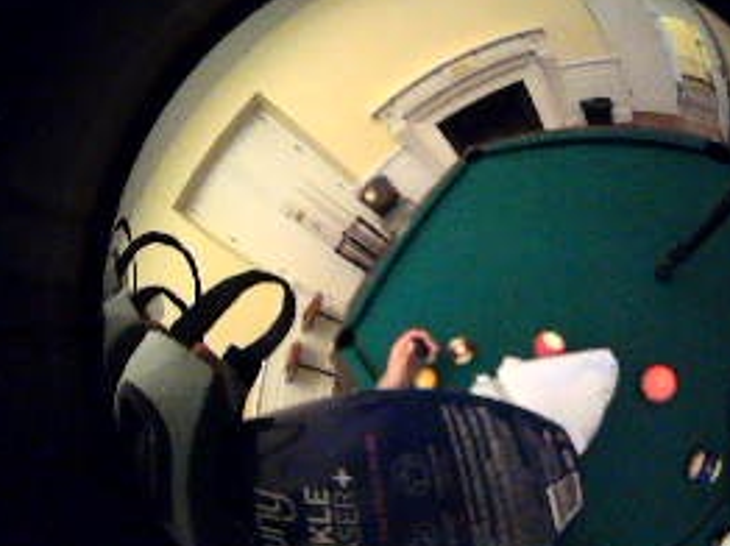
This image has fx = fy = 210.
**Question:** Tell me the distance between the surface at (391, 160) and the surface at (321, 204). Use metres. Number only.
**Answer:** 1.107

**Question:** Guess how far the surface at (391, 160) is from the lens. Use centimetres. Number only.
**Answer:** 274.4

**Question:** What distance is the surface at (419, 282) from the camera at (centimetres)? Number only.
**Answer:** 75.3

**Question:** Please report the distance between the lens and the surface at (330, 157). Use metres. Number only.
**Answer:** 2.736

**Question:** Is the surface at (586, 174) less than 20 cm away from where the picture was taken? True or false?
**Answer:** false

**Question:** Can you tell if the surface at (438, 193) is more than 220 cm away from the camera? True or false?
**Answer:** false

